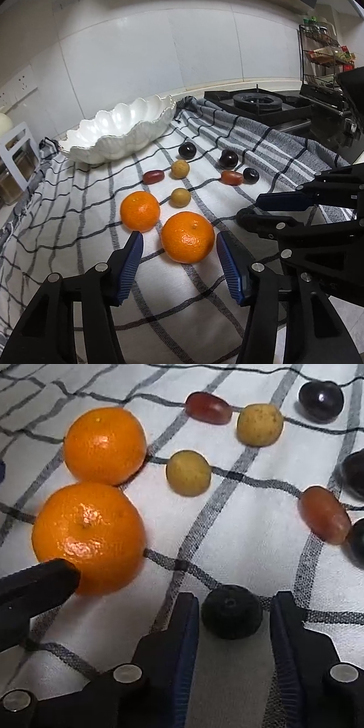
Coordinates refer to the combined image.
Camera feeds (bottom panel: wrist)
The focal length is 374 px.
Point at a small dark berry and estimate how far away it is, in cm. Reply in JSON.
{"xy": [232, 613], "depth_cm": 13.0}
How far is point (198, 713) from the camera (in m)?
0.114
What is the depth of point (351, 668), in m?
0.078
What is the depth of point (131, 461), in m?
0.185
